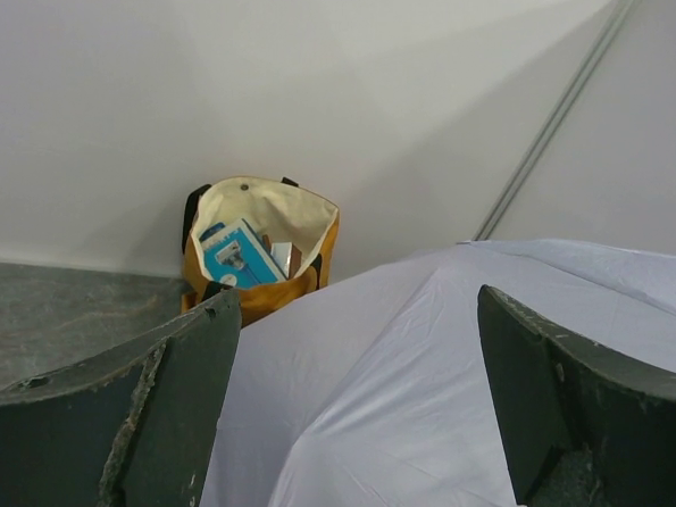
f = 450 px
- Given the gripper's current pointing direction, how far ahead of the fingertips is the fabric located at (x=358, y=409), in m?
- 0.037 m
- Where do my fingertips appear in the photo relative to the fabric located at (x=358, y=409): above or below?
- above
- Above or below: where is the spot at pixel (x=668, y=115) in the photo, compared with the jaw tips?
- above
